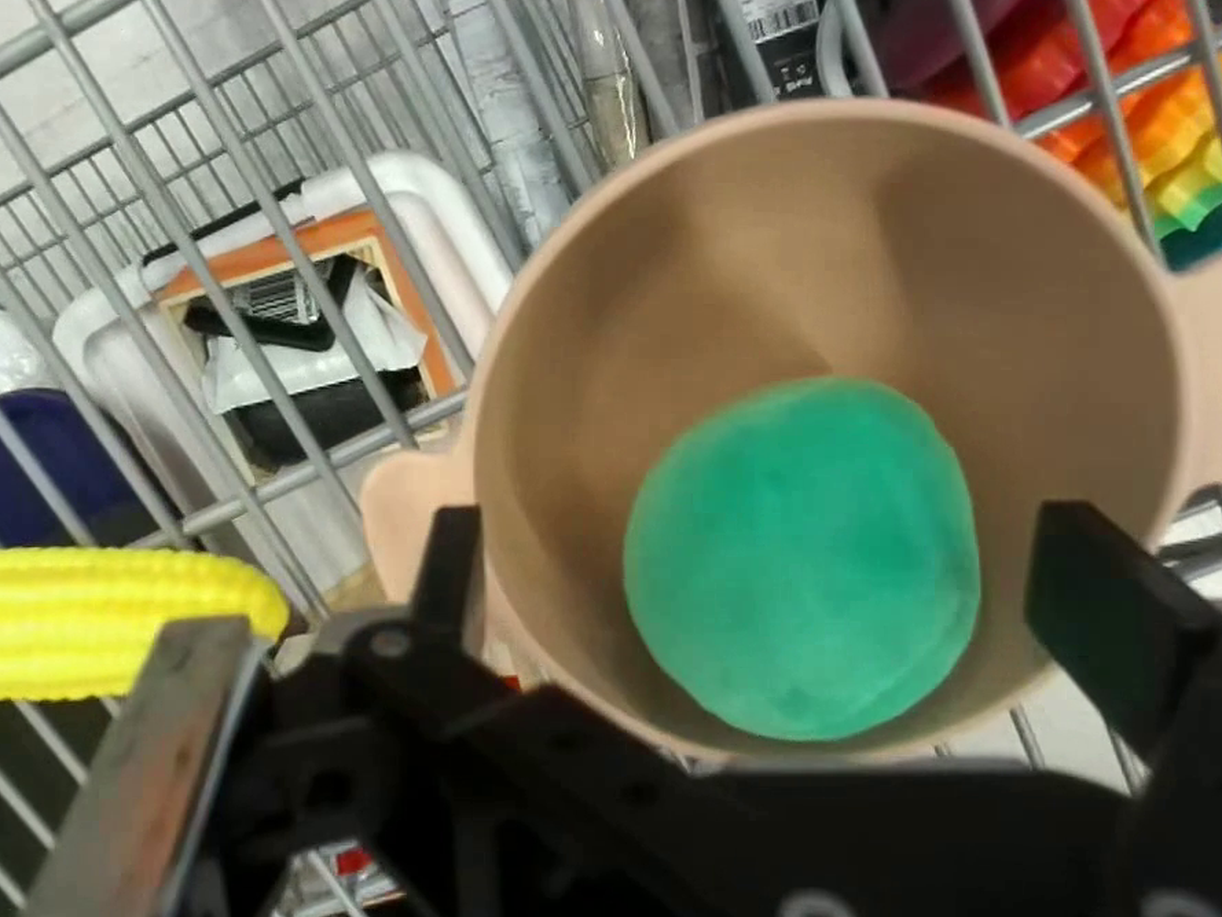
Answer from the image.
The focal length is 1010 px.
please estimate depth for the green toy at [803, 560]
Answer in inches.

7.2 in.

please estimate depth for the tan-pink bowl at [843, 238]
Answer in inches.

7.4 in.

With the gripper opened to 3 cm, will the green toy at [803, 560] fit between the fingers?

No.

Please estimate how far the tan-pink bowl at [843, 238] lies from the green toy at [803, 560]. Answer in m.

0.060 m.

